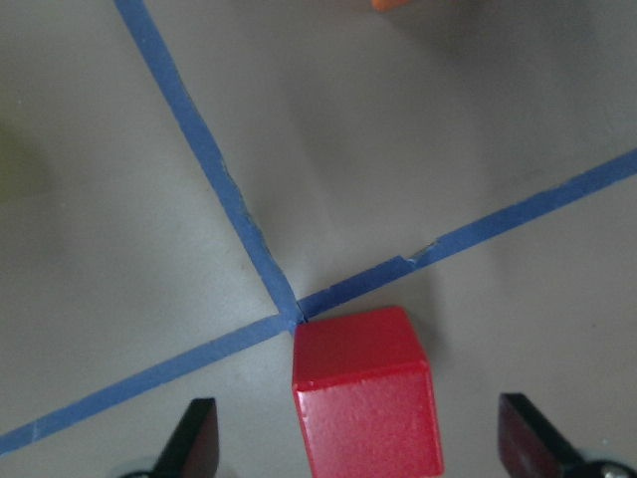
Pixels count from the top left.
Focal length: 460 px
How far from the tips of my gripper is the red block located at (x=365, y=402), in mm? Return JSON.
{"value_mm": 4}

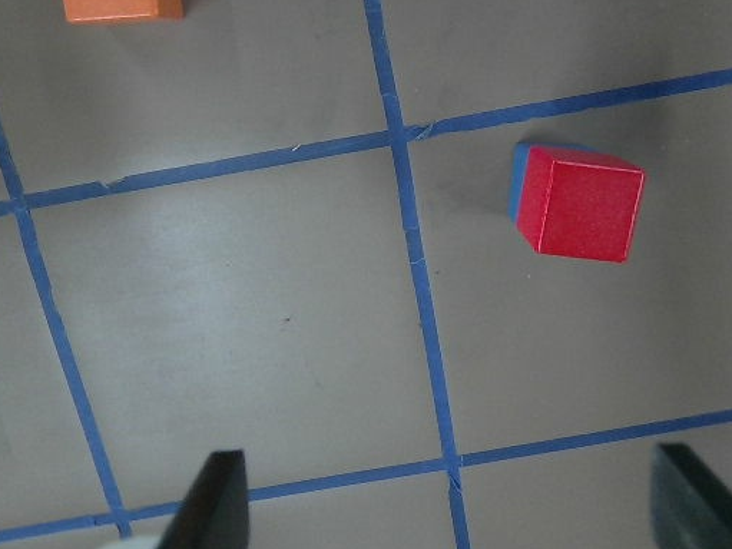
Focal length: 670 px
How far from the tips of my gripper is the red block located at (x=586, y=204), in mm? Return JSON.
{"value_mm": 203}

